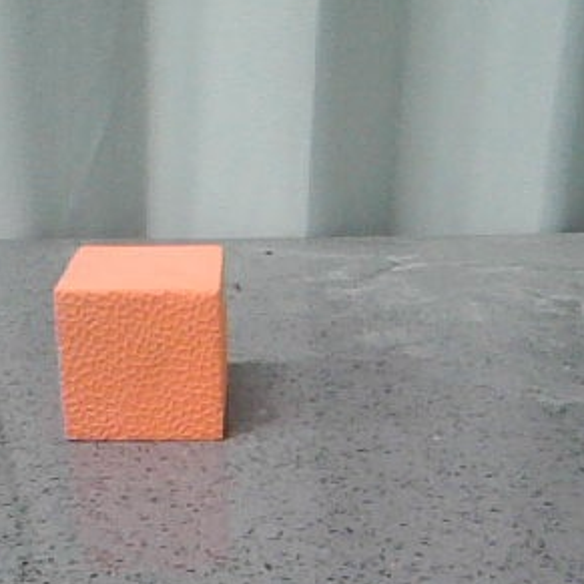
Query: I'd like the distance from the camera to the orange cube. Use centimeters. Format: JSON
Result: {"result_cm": 35.2}
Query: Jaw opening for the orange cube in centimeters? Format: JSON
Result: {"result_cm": 6.0}
